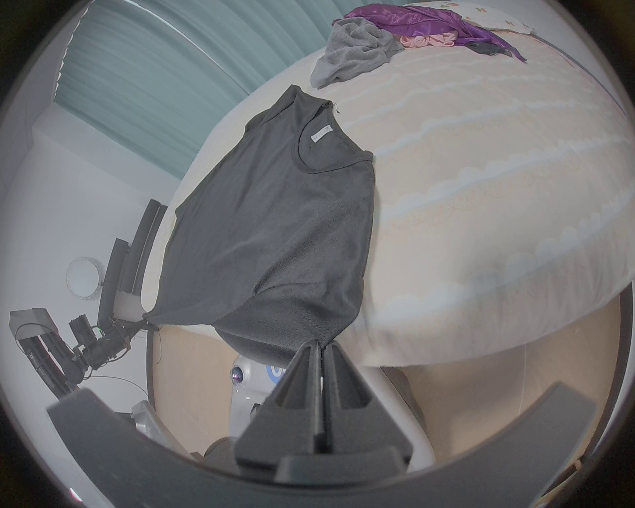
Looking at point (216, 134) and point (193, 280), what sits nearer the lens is point (193, 280).
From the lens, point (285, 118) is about 29.4 cm away.
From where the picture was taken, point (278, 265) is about 17.6 cm away.
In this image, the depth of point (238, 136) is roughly 44.9 cm.
